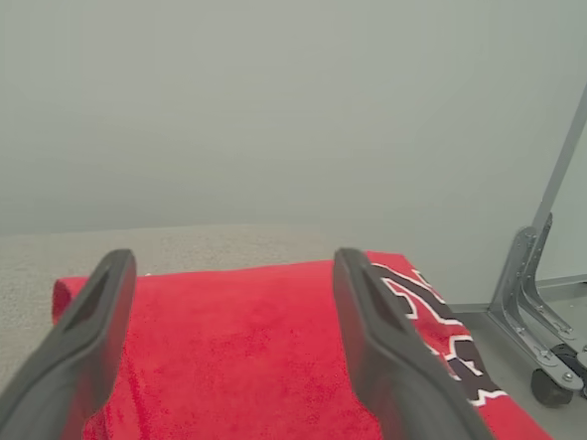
- What's the distance from my viewpoint to the spot at (533,97)? Measure in cm.
= 80.0
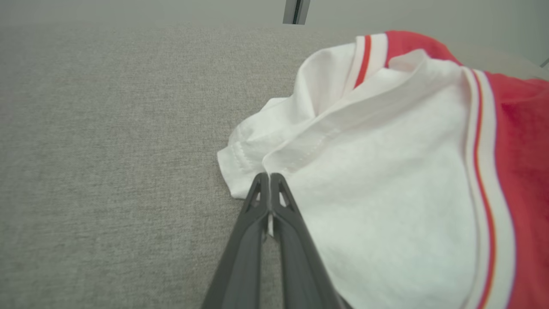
- What's the distance from my viewpoint to the sleeve hem seen at (274,155)? Measure in cm.
= 11.1
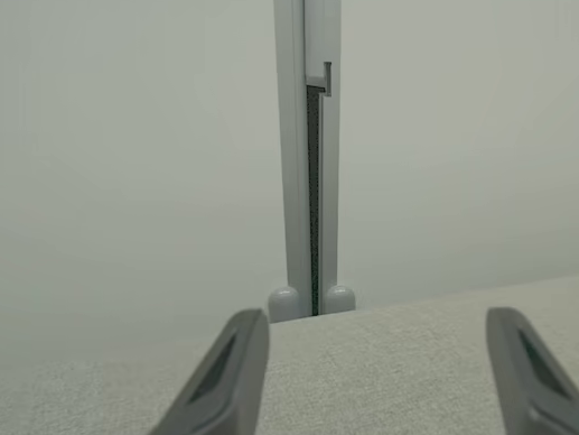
- What's the distance from my viewpoint to the pale wall seen at (9,81)? Measure in cm.
= 57.4
